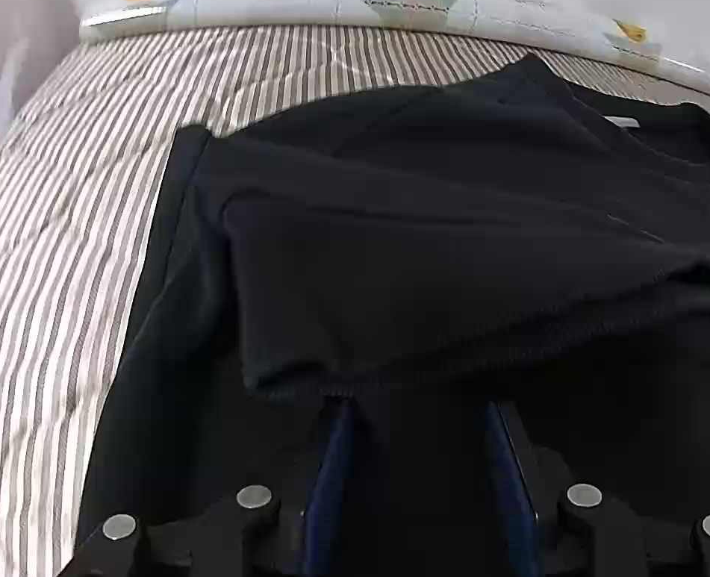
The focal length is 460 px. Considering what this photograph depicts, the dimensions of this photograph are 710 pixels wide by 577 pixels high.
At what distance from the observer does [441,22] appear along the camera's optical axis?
0.349 m

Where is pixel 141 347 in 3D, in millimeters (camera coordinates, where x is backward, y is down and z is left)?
(-133, 18, 68)

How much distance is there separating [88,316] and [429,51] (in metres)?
0.312

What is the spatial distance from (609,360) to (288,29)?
0.348 meters

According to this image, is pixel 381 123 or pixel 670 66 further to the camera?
pixel 670 66

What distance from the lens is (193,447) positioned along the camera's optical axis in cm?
12.8

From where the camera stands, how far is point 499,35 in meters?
0.359

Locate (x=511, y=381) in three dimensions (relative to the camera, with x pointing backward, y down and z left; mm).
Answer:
(-144, 31, -51)

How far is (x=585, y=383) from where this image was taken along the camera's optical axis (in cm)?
14.6

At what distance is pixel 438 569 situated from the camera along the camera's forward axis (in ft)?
0.360

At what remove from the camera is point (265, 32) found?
33.8 centimetres

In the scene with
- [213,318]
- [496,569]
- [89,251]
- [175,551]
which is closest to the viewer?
[175,551]

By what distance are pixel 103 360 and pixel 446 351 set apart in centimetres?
12.8

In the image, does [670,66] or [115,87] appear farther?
[670,66]

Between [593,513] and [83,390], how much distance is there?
0.167m

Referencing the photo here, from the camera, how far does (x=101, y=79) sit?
286mm

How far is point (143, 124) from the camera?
25.0 centimetres

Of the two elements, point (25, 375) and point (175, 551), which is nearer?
point (175, 551)

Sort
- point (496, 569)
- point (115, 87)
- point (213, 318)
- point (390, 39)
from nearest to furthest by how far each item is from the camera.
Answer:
point (496, 569), point (213, 318), point (115, 87), point (390, 39)

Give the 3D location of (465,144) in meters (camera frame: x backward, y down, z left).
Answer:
(-0.225, -0.075, -0.056)

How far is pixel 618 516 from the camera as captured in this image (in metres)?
0.064

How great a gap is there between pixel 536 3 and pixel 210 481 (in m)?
0.461
